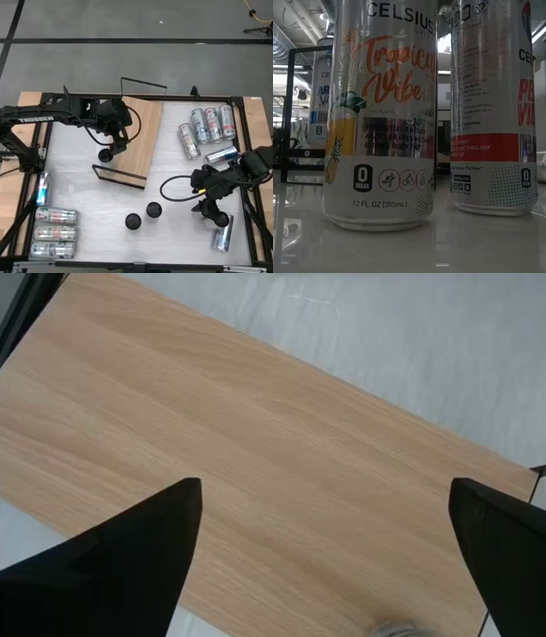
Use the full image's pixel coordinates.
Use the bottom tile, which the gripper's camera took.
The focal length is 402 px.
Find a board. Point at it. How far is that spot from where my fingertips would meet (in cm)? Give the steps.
Where the fingertips would meet: at (323, 493), depth ≈ 11.0 cm
Board: at (257, 433), depth ≈ 29.7 cm
Ahead = object depth − fingertip depth = 29.7 − 11.0 = 18.7 cm
Right of the fingertips ≈ -3.2 cm
Down from the fingertips ≈ -1.2 cm
Total distance = √(ahead² + right² + down²) = √(18.7² + (-3.2)² + (-1.2)²) = 19.0 cm
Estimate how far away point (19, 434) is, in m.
0.296
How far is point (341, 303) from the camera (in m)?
0.374
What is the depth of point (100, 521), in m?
0.279
